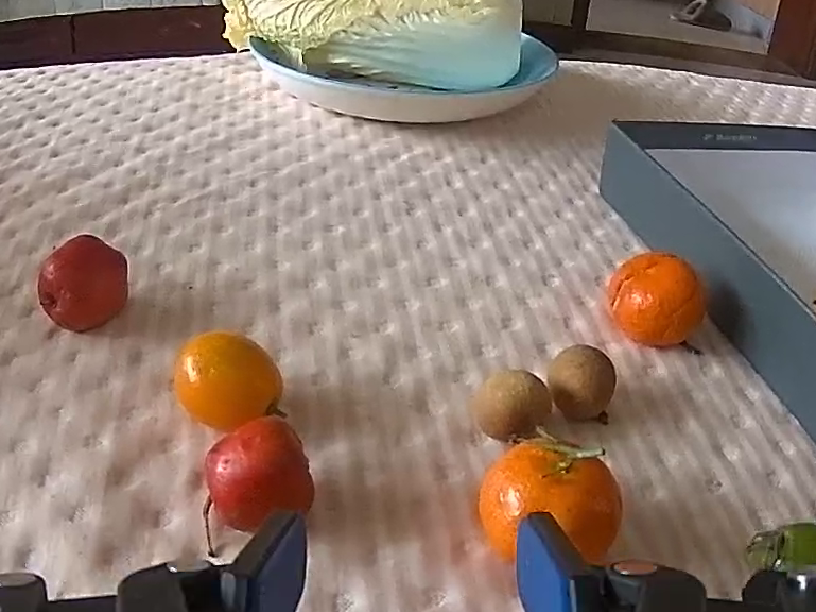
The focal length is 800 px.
Distance, the tangerine at (565,482) to the red fruit at (82,281)? Use centimeters. Tell me briefly.
Answer:
It's about 19 centimeters.
Determine the physical width of the orange at (654,295). Use centimeters. Tell me briefly.
Answer:
Maybe 4 centimeters.
Figure out whether the orange at (654,295) or the tangerine at (565,482) is nearer the camera. Tell me briefly.
Answer:
The tangerine, it seems.
